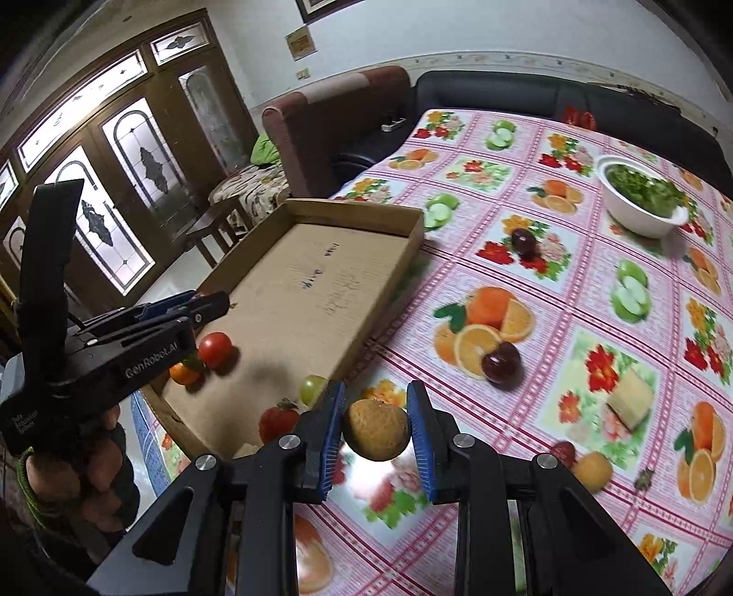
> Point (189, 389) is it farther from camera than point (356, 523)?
Yes.
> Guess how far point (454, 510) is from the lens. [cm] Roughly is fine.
About 14 cm.
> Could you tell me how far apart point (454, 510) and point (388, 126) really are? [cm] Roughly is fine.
About 164 cm.
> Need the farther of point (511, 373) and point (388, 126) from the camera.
Point (388, 126).
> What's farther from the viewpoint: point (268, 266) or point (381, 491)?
Point (268, 266).
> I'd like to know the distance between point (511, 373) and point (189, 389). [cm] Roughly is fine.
About 29 cm.
